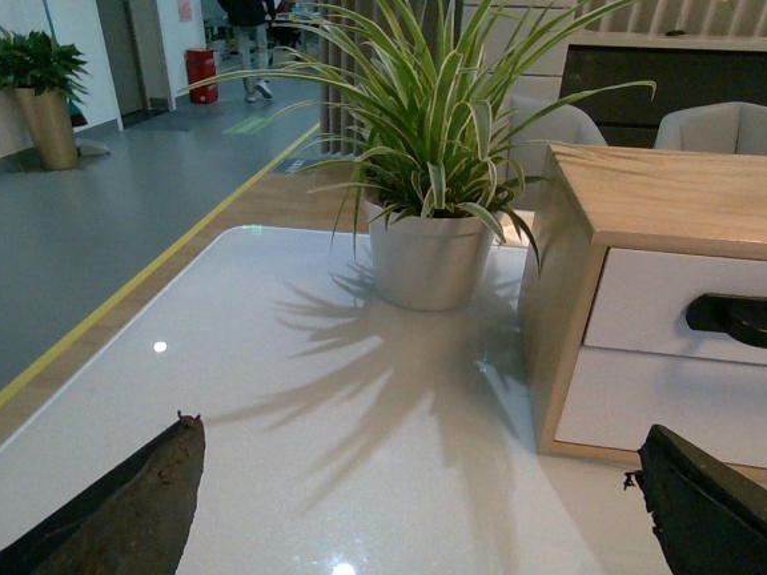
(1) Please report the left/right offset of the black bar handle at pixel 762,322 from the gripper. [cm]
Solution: right by 24.5
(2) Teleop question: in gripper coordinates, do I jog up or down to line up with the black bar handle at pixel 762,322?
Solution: down
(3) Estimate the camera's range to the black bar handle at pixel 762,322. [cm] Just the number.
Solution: 34.0
